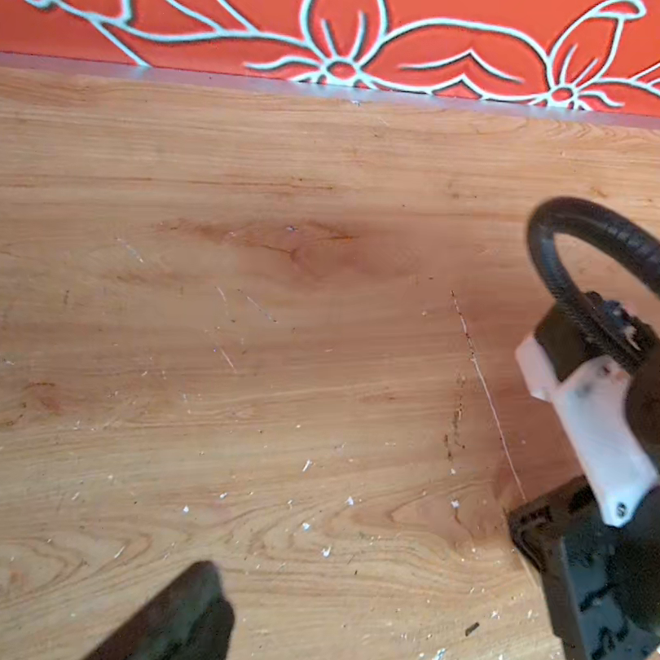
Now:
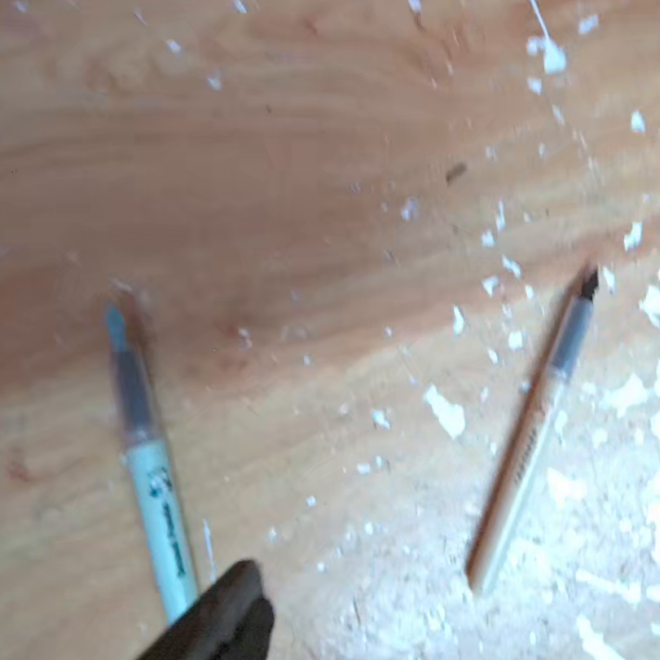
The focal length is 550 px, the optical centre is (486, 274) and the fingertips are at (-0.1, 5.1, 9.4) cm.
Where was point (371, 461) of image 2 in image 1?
out of view
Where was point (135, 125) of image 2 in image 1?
[271, 581]
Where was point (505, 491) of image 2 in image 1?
out of view
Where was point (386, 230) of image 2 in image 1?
out of view
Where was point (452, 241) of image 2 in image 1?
out of view
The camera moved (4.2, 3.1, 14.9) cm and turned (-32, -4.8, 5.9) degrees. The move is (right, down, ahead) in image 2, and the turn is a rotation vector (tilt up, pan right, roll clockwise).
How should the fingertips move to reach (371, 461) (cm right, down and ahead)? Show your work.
In image 1: out of view, so can't triangulate
Depth ≈ 20.6 cm
Right of the camera ≈ -4.3 cm
Down from the camera ≈ 6.6 cm
Offset = (right, down, depth) - fingertips = (-4.3, 6.6, 20.6) - (-0.1, 5.1, 9.4) = (-4.2, 1.5, 11.2) cm
If I closed now, would that point be between the fingertips? no
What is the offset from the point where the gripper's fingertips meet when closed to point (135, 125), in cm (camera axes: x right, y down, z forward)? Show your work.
In image 1: (271, 581)
Lens distortion: small
Corrected for the turn = (271, 581) rotated by (32, 4.8, -5.9) degrees = (360, 259)
Parallax in x = 360 - 135 = 225 px
Pixels from centre = 360 - 486 = -126 px
Depth = (focal length * move right - pixels from centre * move ahead) / parallax = (550 * 4.2 - (-126) * 14.9) / 225 = (2310 - (-1877.4)) / 225 = 4187.4 / 225 = 18.6 cm
Right of the camera ≈ -11.9 cm
Down from the camera ≈ -4.7 cm
Offset = (right, down, depth) - fingertips = (-11.9, -4.7, 18.6) - (-0.1, 5.1, 9.4) = (-11.8, -9.8, 9.2) cm
If I closed now, would that point be between the fingertips? no
